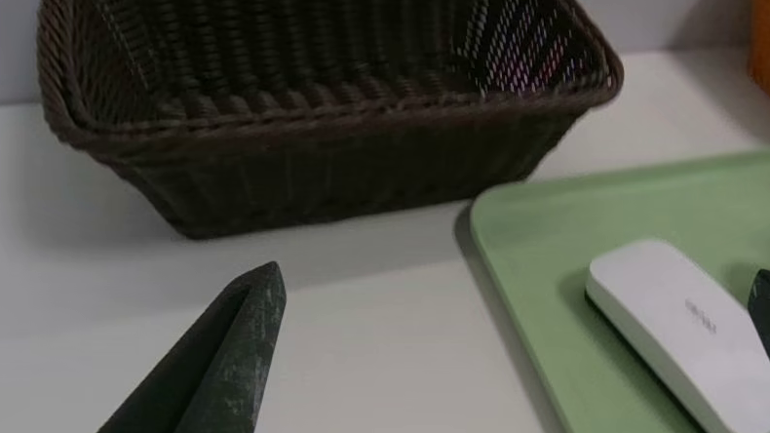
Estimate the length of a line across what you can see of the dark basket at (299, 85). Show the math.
Actual size ≈ 28.1 cm
Edges: (42, 94), (616, 94)
Apparent size = 616 - 42 = 574 px
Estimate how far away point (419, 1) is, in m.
0.457
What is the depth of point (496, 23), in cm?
45.4
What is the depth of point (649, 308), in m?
0.333
